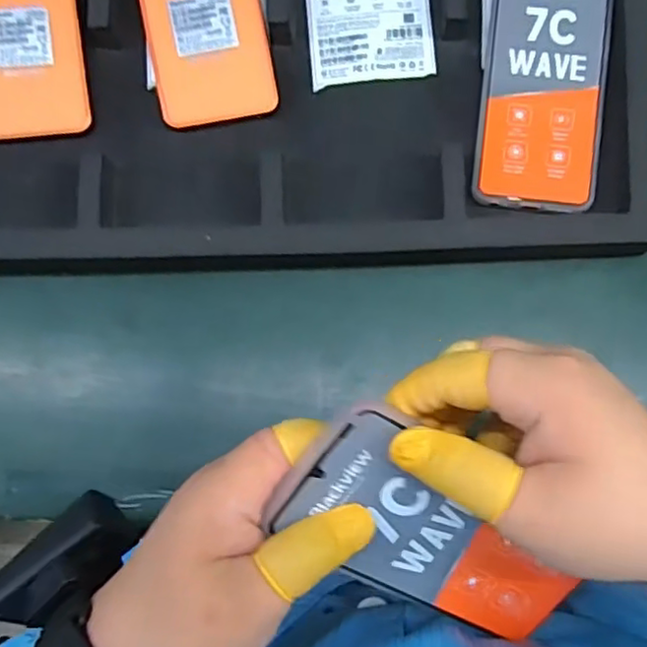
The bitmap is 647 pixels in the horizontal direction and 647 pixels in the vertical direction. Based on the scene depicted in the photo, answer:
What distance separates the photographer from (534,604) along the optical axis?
30.4cm

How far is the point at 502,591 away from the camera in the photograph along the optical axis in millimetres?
300

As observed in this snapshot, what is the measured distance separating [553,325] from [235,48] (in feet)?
0.911

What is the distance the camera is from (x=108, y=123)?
0.459 metres

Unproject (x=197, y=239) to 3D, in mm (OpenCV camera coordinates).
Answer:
(-77, -50, 418)

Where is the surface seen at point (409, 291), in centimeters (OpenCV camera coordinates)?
(6.0, -2.1, 43.5)

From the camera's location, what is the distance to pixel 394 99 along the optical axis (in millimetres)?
445

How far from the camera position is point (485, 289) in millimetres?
425

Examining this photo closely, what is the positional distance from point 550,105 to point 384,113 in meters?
0.110

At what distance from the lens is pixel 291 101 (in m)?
0.451

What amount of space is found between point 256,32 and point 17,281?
22.8 cm

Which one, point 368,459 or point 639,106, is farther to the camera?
point 639,106

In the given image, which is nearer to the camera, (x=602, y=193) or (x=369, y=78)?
(x=602, y=193)

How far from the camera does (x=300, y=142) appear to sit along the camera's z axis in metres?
0.443

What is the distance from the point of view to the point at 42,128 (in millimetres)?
451

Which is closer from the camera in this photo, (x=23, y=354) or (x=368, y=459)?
(x=368, y=459)

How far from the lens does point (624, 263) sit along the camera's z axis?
16.24 inches

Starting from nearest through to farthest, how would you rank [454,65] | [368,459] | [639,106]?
[368,459] < [639,106] < [454,65]

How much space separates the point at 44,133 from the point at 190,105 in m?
0.095

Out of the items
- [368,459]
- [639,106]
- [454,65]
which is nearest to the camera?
[368,459]

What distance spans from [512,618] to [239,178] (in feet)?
1.031

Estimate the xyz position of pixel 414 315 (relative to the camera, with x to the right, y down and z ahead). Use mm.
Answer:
(63, -4, 431)

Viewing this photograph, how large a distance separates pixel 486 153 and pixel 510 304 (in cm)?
9.9
